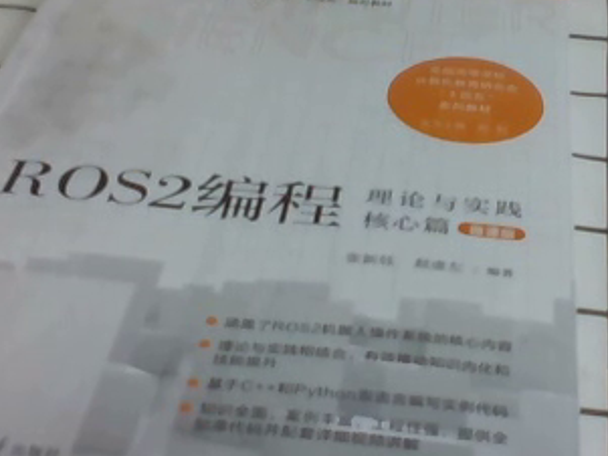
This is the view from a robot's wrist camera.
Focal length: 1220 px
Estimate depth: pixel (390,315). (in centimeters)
Depth: 32.2 centimeters.
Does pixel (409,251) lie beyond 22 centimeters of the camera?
yep
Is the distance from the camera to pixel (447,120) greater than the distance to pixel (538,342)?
yep
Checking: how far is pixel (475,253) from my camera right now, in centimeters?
34.2 centimeters from the camera.
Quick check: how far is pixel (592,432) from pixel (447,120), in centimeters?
Somewhere around 12.1 centimeters.
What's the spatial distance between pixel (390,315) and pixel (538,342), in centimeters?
approx 3.9 centimeters
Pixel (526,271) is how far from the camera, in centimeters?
Somewhere near 33.6 centimeters.
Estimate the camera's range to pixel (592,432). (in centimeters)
Around 31.6 centimeters.
